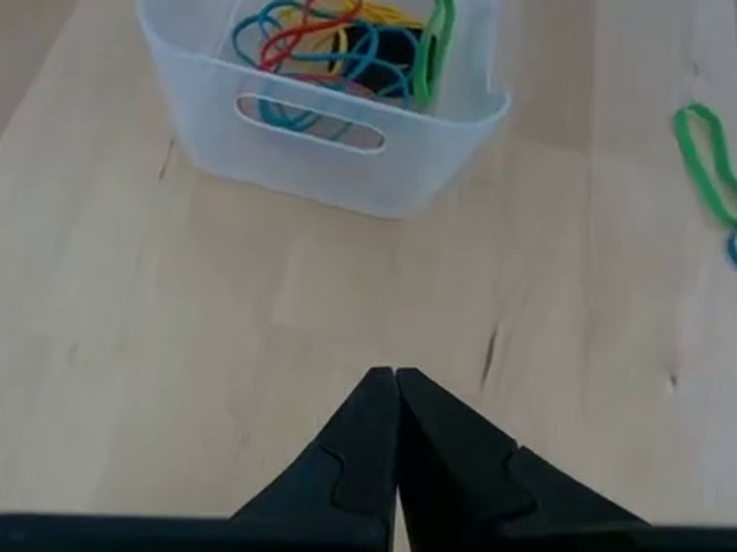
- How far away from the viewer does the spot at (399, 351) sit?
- Seen from the camera, the spot at (399, 351) lies at a depth of 25.6 centimetres.
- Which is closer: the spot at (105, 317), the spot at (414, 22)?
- Of the spot at (414, 22) and the spot at (105, 317), the one nearer the lens is the spot at (105, 317).
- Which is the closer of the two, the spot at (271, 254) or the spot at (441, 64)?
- The nearer to the camera, of the spot at (271, 254) and the spot at (441, 64), is the spot at (271, 254).
